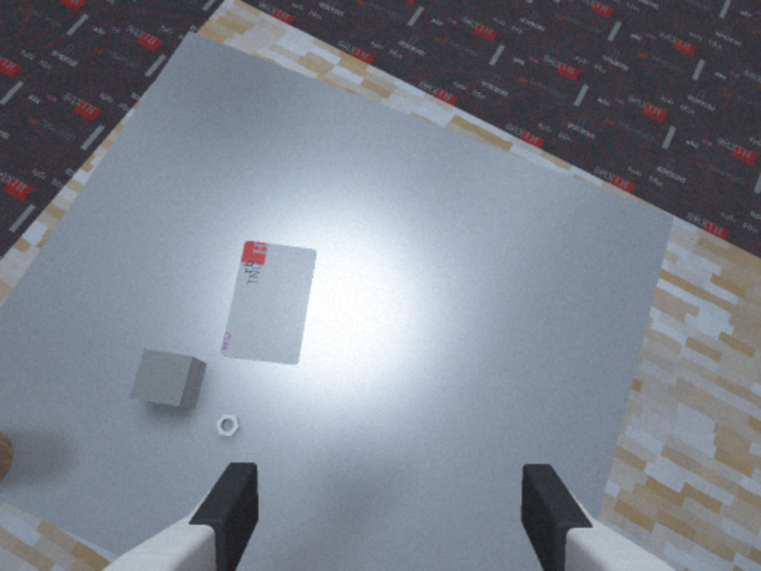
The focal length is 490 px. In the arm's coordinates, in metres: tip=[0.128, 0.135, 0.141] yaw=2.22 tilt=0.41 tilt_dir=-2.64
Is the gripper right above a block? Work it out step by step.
Block: at (168, 379)
Going straight down, the gripper lands at: (369, 460)
Offset right in the picture ≈ -0.125 m
Offset up in the picture ≈ 0.047 m
Picture right, in the arm's axes = (cos(yaw), sin(yaw)) = (cos(2.22), sin(2.22)) = (-0.605, 0.797)
Picture up, in the arm's axes = (-sin(yaw), cos(yaw)) = (-0.797, -0.605)
Move = offset right * picture right + offset up * picture up = -0.125 * (-0.605, 0.797) + 0.047 * (-0.797, -0.605) = (0.038, -0.128) m
New position = tip + move = (0.128, 0.135) + (0.038, -0.128) = (0.166, 0.007) m
Length of the move = sqrt(0.038^2 + (-0.128)^2) = 0.134 m
Lined up (within 0.02 m)? 0.134 >= 0.02, so no
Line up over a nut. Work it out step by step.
Nut: at (222, 423)
Going straight down, the gripper lands at: (369, 460)
Offset right in the picture ≈ -0.097 m
Offset up in the picture ≈ 0.023 m
Picture right, in the arm's axes = (cos(yaw), sin(yaw)) = (cos(2.22), sin(2.22)) = (-0.605, 0.797)
Picture up, in the arm's axes = (-sin(yaw), cos(yaw)) = (-0.797, -0.605)
Move = offset right * picture right + offset up * picture up = -0.097 * (-0.605, 0.797) + 0.023 * (-0.797, -0.605) = (0.040, -0.091) m
New position = tip + move = (0.128, 0.135) + (0.040, -0.091) = (0.168, 0.044) m
Length of the move = sqrt(0.040^2 + (-0.091)^2) = 0.099 m
Lined up to begin with (within 0.02 m)? 0.099 >= 0.02, so no
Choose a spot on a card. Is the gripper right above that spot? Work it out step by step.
Card: at (269, 304)
Going straight down, the gripper lands at: (369, 460)
Offset right in the picture ≈ -0.073 m
Offset up in the picture ≈ 0.104 m
Picture right, in the arm's axes = (cos(yaw), sin(yaw)) = (cos(2.22), sin(2.22)) = (-0.605, 0.797)
Picture up, in the arm's axes = (-sin(yaw), cos(yaw)) = (-0.797, -0.605)
Move = offset right * picture right + offset up * picture up = -0.073 * (-0.605, 0.797) + 0.104 * (-0.797, -0.605) = (-0.039, -0.121) m
New position = tip + move = (0.128, 0.135) + (-0.039, -0.121) = (0.089, 0.014) m
Length of the move = sqrt((-0.039)^2 + (-0.121)^2) = 0.127 m
Lined up (within 0.02 m)? 0.127 >= 0.02, so no
